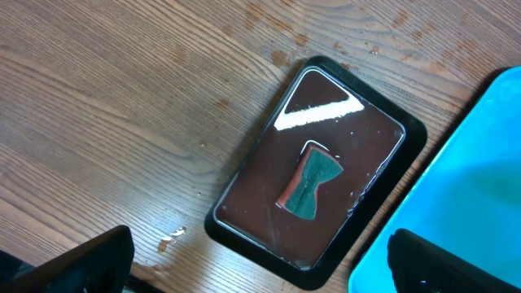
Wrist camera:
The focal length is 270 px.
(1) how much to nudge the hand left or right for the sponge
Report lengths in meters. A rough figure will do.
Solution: 0.08 metres to the right
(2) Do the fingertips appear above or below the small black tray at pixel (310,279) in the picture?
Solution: Above
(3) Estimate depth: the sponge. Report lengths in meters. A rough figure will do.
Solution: Approximately 0.37 metres
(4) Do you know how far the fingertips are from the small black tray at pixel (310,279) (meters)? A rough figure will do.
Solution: Approximately 0.33 metres
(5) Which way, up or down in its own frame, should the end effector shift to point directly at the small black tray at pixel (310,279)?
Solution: Down
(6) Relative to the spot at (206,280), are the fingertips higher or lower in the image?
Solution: Higher
